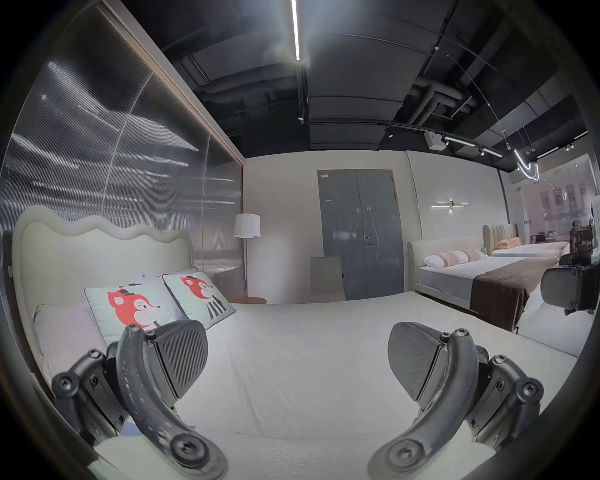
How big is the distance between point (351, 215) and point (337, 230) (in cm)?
36.0

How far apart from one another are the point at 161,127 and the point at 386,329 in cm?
224.0

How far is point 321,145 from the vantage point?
2.94 m

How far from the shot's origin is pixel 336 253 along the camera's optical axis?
2960 millimetres

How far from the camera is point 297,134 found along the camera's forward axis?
10.257 feet

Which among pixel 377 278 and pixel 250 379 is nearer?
pixel 250 379

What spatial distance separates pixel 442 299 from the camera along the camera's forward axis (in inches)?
71.38

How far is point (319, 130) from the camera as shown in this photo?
8.202 ft

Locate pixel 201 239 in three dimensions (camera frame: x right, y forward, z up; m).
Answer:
(-1.098, 1.785, 0.004)

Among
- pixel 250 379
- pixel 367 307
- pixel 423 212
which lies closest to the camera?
pixel 250 379

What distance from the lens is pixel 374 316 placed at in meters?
0.95

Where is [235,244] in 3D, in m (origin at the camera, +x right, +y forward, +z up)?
(-1.019, 2.683, -0.068)

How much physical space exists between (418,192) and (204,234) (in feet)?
11.93

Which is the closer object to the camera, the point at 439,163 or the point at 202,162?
the point at 202,162

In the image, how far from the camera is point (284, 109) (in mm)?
2958

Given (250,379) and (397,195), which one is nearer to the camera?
(250,379)

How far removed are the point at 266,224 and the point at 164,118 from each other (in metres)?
2.25

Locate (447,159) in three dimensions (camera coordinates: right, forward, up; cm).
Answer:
(330.7, 284.2, 180.8)

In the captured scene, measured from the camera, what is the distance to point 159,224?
1.14 meters

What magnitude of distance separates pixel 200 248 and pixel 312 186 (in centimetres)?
210.1

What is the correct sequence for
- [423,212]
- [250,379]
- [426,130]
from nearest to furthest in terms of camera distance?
[250,379] < [426,130] < [423,212]

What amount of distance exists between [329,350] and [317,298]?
1163 millimetres

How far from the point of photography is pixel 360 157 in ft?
9.88
